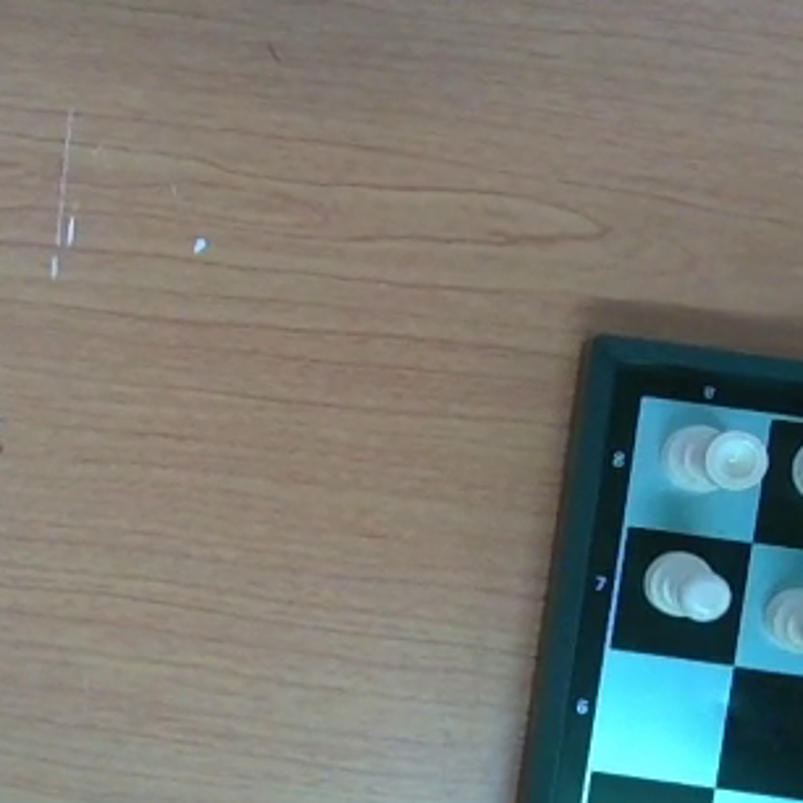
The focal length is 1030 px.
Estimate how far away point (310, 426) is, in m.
0.28
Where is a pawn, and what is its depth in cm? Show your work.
Location: (683, 583)
Edges: (680, 617), (695, 556)
Size in pixels = √((695 - 680)² + (617 - 556)²) = 63 px
True size ≈ 1.5 cm
Depth = focal length × true size / size in pixels = 1030 × 1.5 / 63 = 24.5 cm
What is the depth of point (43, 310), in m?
0.28
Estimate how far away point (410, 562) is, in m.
0.28
